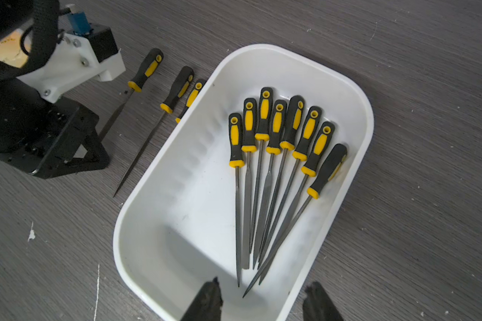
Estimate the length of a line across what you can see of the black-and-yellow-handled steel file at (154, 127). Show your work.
Actual size ≈ 17.5 cm
Opposite edges: (113, 196), (190, 68)
Size in the image = sqrt((190 - 113)^2 + (196 - 68)^2) = 149 px
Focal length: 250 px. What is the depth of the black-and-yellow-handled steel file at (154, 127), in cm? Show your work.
Distance = focal length * actual size / size in the image = 250 * 17.5 / 149 = 29.4 cm
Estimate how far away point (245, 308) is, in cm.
24.4
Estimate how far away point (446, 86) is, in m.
0.294
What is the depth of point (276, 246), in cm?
25.4
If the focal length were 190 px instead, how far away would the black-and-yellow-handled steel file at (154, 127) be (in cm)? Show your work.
Distance = focal length * actual size / size in the image = 190 * 17.5 / 149 = 22.3 cm
